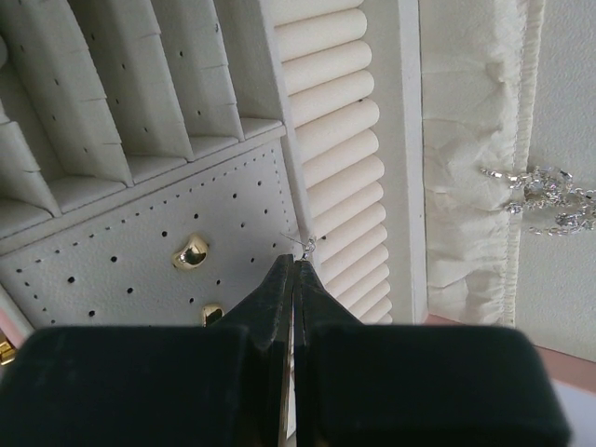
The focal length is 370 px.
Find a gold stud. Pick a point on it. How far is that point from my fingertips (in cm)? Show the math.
Where the fingertips would meet: at (292, 267), depth ≈ 14.9 cm
Gold stud: at (191, 256), depth ≈ 12.1 cm
Forward = object depth − fingertip depth = 12.1 − 14.9 = -2.8 cm
Right of the fingertips ≈ -3.3 cm
Down from the fingertips ≈ -0.7 cm
Straight-line distance = √(forward² + right² + down²) = √((-2.8)² + (-3.3)² + (-0.7)²) = 4.4 cm
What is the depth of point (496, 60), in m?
0.15
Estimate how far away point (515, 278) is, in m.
0.20
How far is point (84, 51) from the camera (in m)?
0.09
